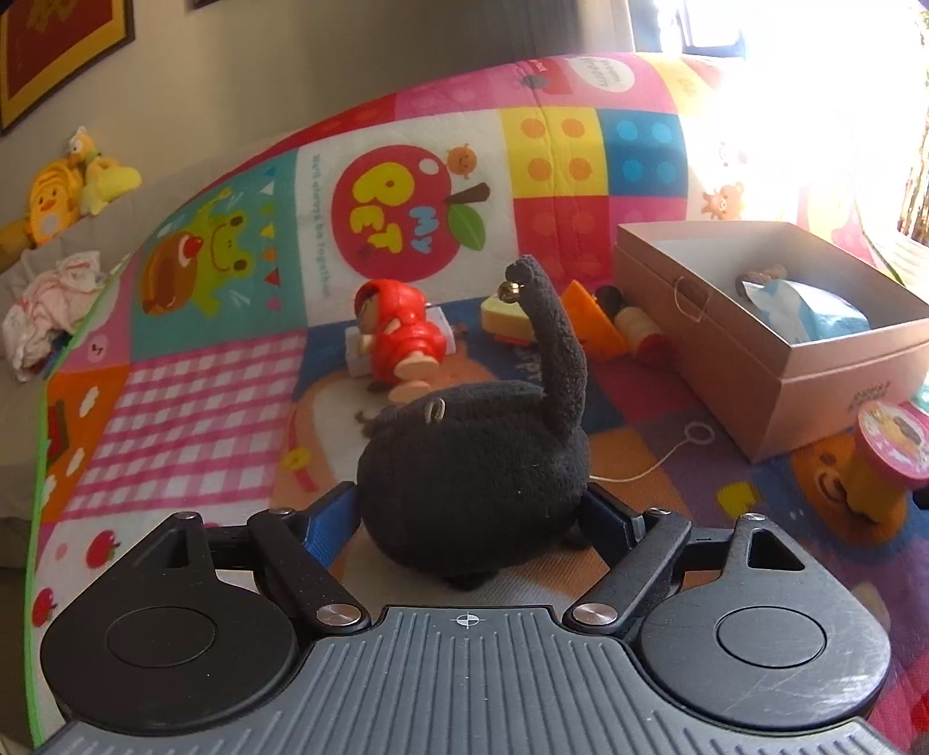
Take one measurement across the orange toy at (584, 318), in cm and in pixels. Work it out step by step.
Actual size ≈ 5.2 cm
Endpoints: (565, 290), (612, 357)
Size in pixels = √((612 - 565)² + (357 - 290)²) = 82 px
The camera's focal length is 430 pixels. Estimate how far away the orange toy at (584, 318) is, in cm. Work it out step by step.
Depth = focal length × actual size / size in pixels = 430 × 5.2 / 82 = 27.3 cm
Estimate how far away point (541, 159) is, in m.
0.364
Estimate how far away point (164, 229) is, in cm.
36.6
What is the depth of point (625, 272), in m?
0.293
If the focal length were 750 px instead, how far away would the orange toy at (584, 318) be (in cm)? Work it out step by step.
Depth = focal length × actual size / size in pixels = 750 × 5.2 / 82 = 47.6 cm
